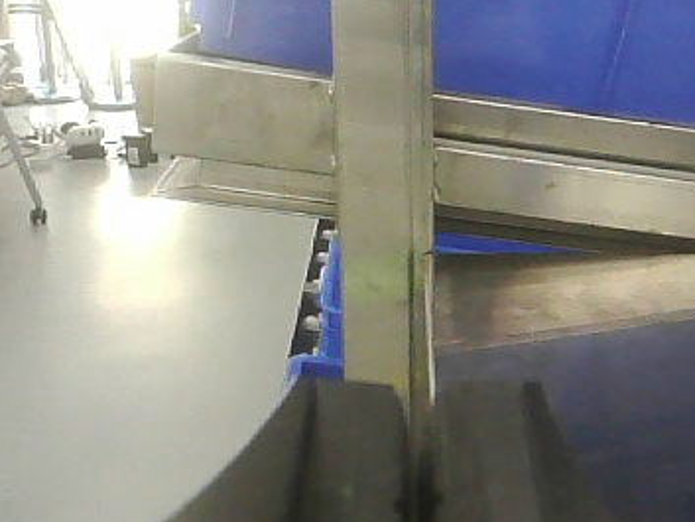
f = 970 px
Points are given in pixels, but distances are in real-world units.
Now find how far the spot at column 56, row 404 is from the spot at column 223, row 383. 0.293 metres.
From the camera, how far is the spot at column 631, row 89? 0.709 metres.
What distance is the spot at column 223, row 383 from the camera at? 1.831 metres.
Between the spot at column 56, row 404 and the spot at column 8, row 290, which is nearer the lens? The spot at column 56, row 404.
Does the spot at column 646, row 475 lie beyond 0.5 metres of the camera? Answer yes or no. No.
